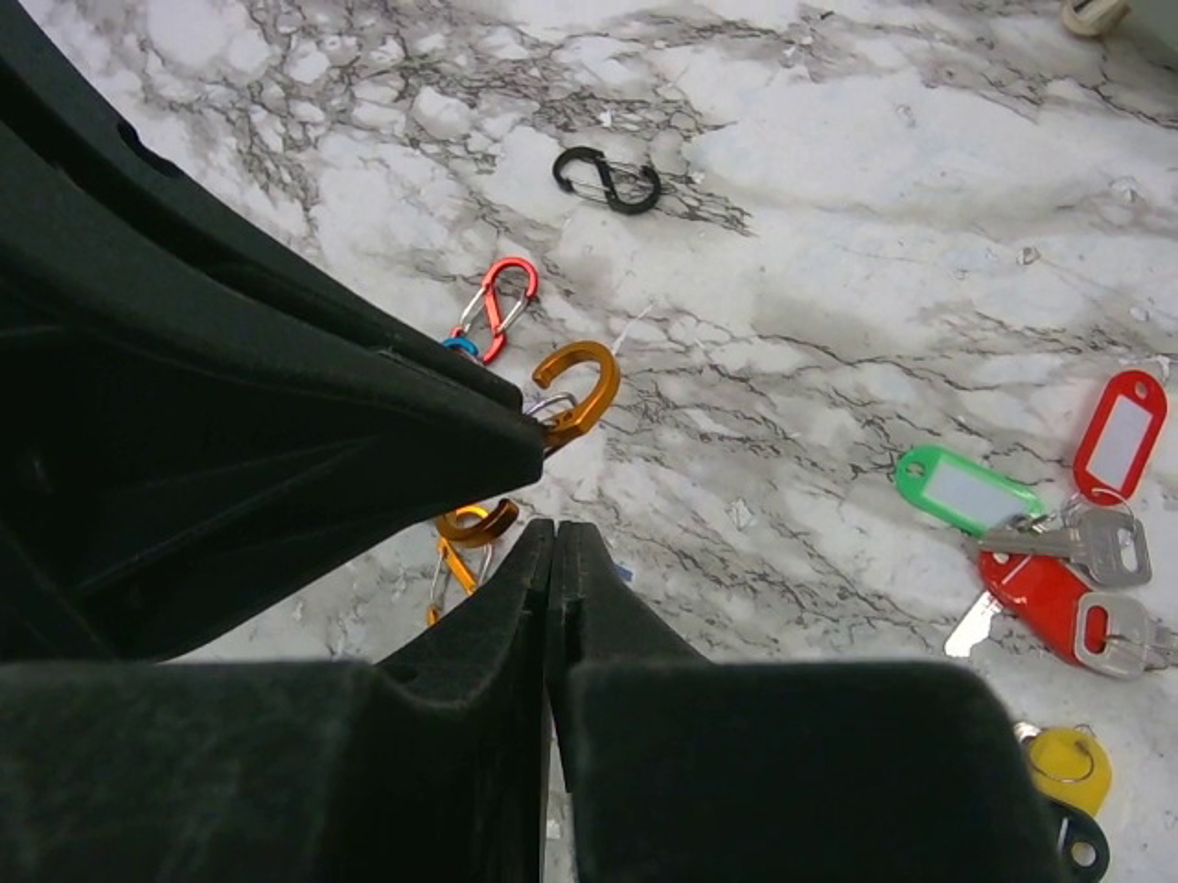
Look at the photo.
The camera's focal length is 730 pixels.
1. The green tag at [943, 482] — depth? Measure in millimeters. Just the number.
244
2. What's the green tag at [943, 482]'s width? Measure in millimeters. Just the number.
23
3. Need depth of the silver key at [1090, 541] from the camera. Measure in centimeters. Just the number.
23
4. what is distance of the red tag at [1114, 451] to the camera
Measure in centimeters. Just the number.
24
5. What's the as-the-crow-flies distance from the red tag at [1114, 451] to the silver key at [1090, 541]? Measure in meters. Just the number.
0.03
